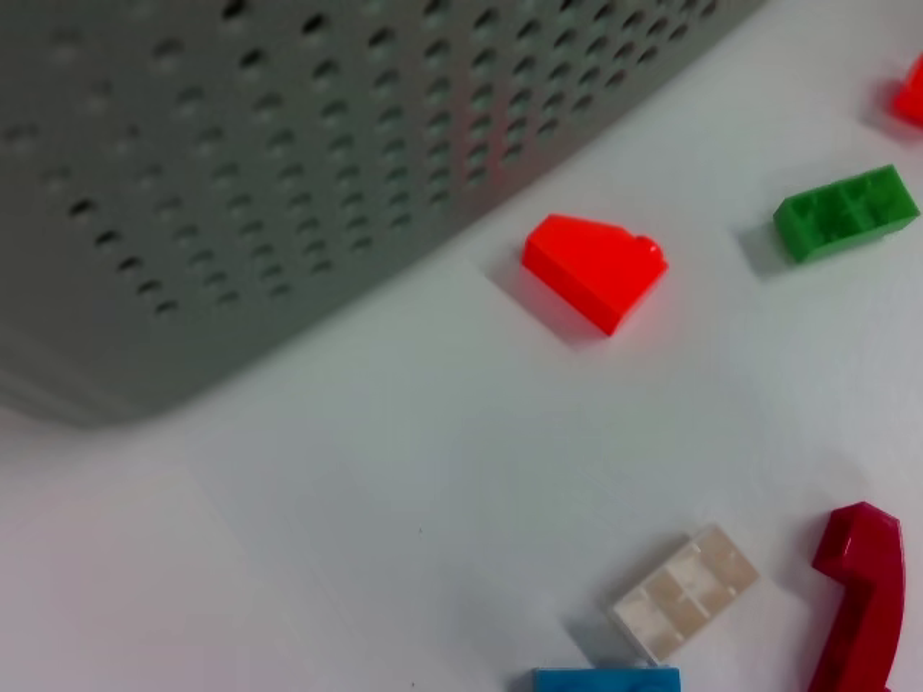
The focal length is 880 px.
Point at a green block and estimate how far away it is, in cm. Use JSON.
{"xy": [828, 219], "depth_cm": 23.2}
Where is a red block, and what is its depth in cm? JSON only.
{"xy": [600, 267], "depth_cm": 21.9}
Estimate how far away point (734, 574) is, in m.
0.20
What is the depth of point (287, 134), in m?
0.14
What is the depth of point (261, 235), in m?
0.16
